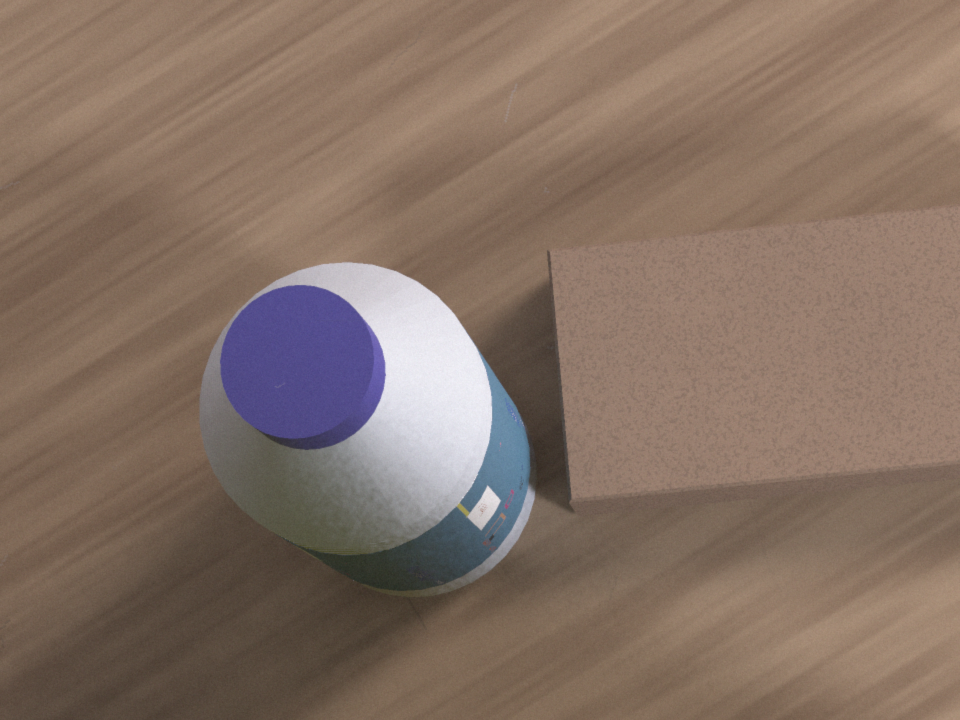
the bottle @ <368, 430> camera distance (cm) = 47
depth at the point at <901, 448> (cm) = 56
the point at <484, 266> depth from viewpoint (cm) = 61
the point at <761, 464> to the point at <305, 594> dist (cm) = 12
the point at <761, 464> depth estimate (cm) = 56
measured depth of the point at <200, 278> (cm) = 62
